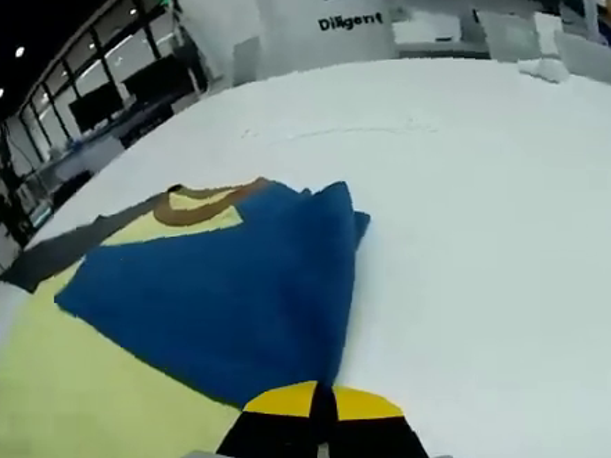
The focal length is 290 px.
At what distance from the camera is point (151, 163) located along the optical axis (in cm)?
46.4

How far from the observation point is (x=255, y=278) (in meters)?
0.172

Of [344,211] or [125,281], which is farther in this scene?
[125,281]

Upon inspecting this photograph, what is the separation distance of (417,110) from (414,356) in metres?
0.342

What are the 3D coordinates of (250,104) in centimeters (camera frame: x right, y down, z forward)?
(-12.4, -27.9, 60.5)

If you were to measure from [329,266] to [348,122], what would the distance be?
271 mm

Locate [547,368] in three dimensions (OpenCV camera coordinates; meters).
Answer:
(0.115, 0.064, 0.090)

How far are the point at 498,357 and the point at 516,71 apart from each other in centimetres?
76.9

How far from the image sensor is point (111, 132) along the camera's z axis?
1669mm

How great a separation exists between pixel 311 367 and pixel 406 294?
0.065 metres

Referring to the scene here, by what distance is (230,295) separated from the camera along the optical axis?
16.8 centimetres

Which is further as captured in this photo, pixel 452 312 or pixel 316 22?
pixel 316 22

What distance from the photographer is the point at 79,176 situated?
6.316 feet

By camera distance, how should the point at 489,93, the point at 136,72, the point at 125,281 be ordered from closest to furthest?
the point at 125,281
the point at 489,93
the point at 136,72

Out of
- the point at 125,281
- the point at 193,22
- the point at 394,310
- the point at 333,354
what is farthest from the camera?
the point at 193,22

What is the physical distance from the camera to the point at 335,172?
266mm

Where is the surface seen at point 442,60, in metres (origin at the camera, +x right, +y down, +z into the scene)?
(0.382, -0.492, 0.669)

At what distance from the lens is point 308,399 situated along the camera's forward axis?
8.4 centimetres

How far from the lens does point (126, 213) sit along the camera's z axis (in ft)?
1.017

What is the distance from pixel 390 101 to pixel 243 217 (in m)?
0.313

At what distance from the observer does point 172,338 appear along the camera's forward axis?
15.2 cm

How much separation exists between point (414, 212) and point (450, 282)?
6.6 cm

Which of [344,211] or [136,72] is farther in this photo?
[136,72]
